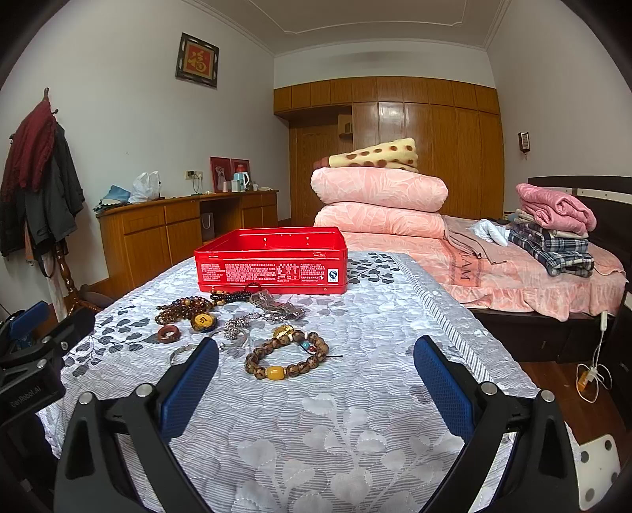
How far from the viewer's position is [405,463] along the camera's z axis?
0.351 ft

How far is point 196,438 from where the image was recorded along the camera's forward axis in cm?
12.2

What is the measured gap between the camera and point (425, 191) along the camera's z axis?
968mm

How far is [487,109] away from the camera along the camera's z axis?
2.332m

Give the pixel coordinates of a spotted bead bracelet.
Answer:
[286,355]

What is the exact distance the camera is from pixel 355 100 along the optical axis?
119.08 inches

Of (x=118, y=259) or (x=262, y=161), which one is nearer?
(x=118, y=259)

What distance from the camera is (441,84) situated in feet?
8.099

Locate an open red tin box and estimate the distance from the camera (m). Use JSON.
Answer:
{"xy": [273, 261], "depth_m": 0.354}

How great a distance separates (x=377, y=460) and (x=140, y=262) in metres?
1.800

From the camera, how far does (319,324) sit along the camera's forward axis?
28.3cm

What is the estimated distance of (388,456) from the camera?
115 mm

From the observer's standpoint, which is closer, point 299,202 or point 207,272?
point 207,272

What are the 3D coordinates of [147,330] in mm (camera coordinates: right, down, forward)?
(-220, 80, 254)

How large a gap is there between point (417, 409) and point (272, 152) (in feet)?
13.660

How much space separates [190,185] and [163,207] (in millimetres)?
864

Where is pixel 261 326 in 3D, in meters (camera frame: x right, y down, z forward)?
(-0.065, 0.069, 0.282)

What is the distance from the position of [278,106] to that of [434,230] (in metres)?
3.745

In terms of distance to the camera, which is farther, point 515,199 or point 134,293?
point 515,199
